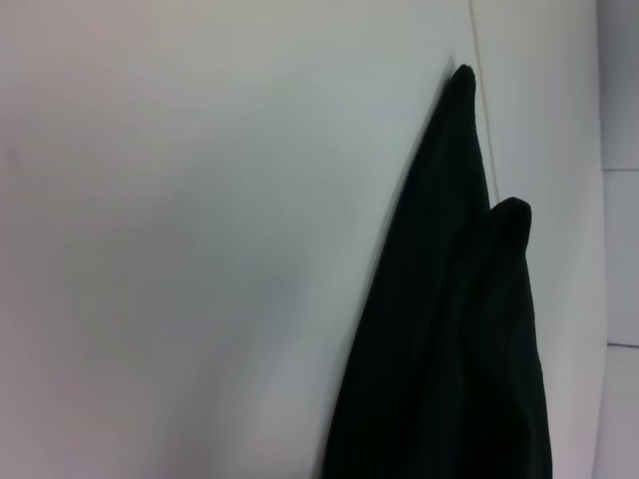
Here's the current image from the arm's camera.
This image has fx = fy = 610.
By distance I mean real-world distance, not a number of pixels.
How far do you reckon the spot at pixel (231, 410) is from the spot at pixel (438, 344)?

5.2 in

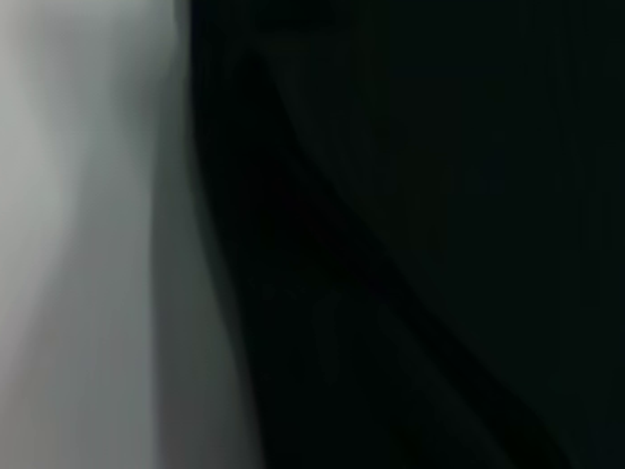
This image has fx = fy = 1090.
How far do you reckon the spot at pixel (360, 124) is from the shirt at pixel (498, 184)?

3.2 in

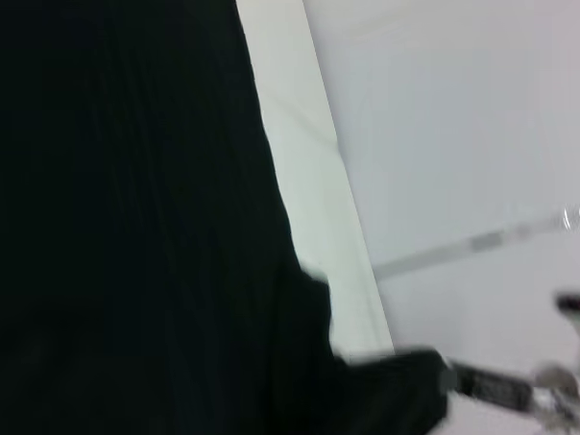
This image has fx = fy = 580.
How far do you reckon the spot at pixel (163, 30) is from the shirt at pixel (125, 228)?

8.2 in

